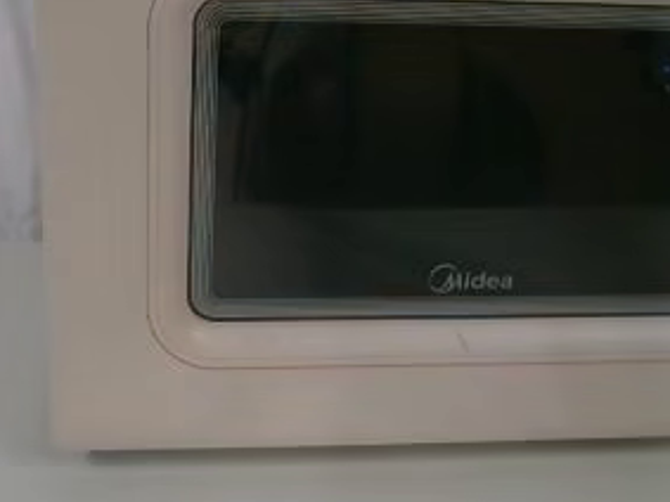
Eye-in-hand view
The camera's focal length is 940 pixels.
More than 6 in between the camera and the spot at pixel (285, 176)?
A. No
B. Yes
B. Yes
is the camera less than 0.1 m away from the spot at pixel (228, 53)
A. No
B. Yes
A. No
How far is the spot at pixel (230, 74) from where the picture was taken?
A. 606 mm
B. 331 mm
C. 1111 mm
B. 331 mm
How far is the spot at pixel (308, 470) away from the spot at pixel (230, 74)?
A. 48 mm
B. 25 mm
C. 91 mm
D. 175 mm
D. 175 mm
